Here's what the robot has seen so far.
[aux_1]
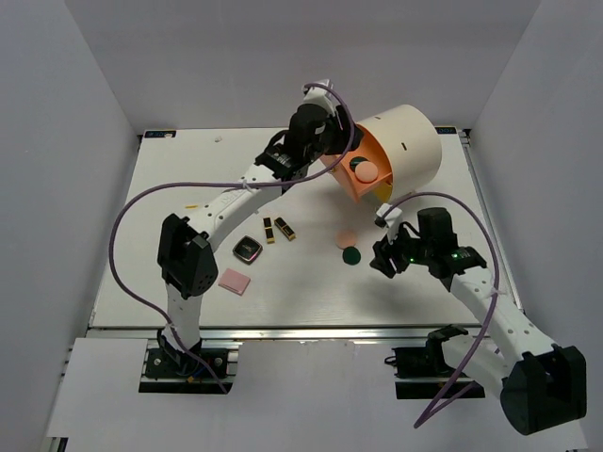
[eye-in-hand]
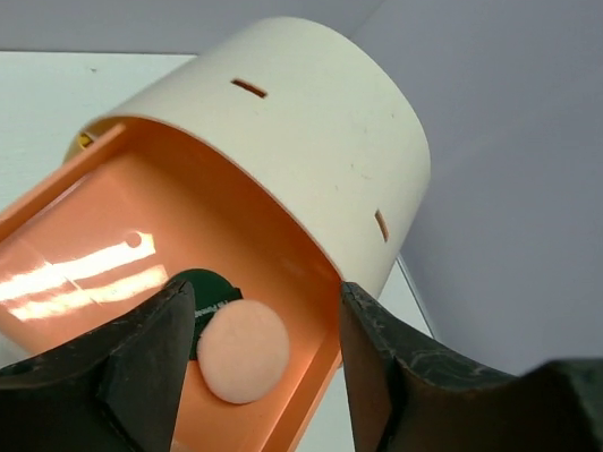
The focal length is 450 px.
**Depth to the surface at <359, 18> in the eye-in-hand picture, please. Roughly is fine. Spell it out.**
Sixty-six centimetres.

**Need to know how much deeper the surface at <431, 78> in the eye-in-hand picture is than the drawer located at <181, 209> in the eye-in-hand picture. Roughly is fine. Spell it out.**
Thirty-four centimetres.

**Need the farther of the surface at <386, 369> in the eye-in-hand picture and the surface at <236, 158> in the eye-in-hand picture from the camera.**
The surface at <236, 158> in the eye-in-hand picture.

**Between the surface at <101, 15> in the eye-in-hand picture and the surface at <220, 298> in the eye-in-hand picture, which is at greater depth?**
The surface at <101, 15> in the eye-in-hand picture.

